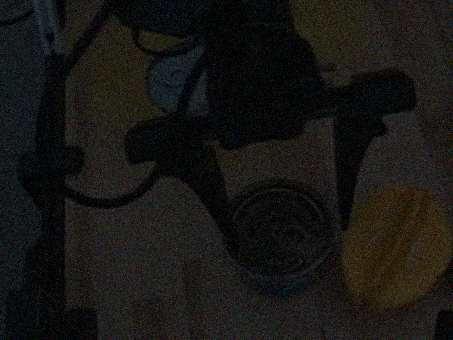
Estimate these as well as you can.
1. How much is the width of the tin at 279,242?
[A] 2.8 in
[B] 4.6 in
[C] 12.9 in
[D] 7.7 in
A
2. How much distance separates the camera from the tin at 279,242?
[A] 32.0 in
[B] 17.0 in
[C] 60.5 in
B
